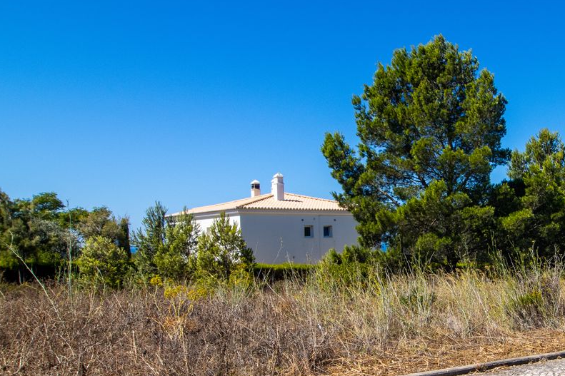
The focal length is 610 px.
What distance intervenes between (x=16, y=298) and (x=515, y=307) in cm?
685

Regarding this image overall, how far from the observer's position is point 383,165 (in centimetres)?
2080

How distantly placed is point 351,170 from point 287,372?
15238mm

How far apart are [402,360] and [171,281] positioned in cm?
720

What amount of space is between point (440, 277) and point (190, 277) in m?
6.01

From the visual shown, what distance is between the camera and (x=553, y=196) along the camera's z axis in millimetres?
20529

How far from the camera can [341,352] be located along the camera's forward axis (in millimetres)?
7048

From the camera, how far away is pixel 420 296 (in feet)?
29.4

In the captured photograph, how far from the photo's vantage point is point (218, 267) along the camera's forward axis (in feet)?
46.8

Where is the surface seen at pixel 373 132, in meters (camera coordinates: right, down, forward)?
(3.28, -1.92, 21.39)

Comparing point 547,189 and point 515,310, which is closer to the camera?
point 515,310

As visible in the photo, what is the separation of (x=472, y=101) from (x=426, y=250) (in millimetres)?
5455

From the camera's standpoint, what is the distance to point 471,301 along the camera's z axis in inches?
353

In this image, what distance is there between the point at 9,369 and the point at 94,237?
34.1 feet

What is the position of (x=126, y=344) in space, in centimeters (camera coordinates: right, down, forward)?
(-157, 169, 688)

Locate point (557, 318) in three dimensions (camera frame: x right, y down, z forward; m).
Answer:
(4.27, 2.01, 8.64)

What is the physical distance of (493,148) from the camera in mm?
20339

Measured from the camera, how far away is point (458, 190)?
19727mm

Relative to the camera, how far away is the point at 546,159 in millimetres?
34011
